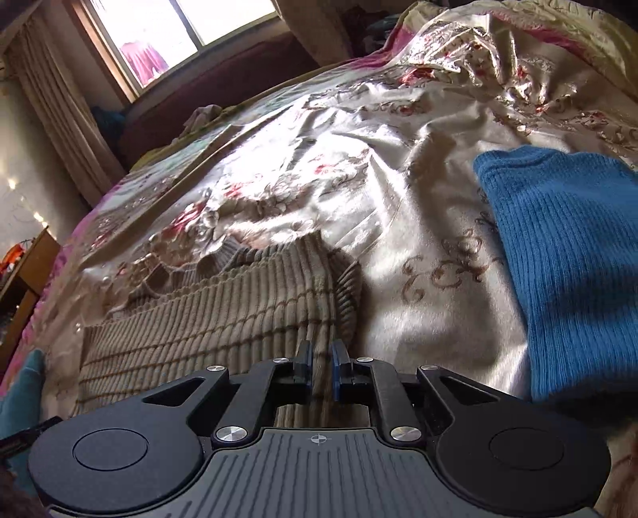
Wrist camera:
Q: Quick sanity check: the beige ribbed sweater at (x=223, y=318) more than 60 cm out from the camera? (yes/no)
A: no
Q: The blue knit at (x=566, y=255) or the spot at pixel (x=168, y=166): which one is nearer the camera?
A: the blue knit at (x=566, y=255)
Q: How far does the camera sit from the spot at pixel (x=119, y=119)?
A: 168.9 cm
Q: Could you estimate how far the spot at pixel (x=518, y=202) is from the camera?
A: 19.5 cm
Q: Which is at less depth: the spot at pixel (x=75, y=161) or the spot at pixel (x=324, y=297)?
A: the spot at pixel (x=324, y=297)
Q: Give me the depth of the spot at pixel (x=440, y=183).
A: 28.4 cm
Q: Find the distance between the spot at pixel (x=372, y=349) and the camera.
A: 20.6 cm
